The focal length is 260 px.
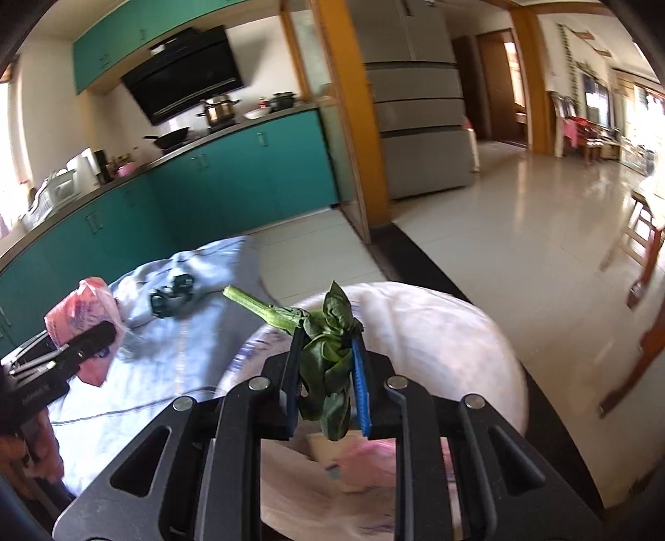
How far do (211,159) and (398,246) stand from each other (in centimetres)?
132.2

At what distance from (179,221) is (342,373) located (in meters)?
1.939

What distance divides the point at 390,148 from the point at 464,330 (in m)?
1.532

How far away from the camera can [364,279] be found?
1122mm

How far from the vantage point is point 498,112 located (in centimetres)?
306.7

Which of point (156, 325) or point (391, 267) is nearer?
point (156, 325)

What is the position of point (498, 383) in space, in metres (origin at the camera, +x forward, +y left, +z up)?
(0.178, -0.153, -0.103)

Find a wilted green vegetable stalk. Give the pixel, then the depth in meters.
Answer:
[328,353], 0.100 meters

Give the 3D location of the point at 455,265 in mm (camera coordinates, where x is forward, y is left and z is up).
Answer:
(1060, -569, 22)

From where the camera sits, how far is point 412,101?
53.08 inches

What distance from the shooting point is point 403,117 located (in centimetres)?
140.8

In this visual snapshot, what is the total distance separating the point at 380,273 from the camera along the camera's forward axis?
113.3 centimetres

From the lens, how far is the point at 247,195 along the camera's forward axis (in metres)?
1.663

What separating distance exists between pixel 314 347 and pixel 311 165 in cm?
172.1

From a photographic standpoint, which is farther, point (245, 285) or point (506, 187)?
point (506, 187)

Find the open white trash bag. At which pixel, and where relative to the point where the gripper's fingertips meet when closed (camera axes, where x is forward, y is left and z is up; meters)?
(437, 333), offset (0.149, -0.126, -0.038)

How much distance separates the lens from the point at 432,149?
1.539m

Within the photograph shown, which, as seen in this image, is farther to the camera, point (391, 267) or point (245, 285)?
point (391, 267)

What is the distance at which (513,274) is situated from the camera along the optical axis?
917mm
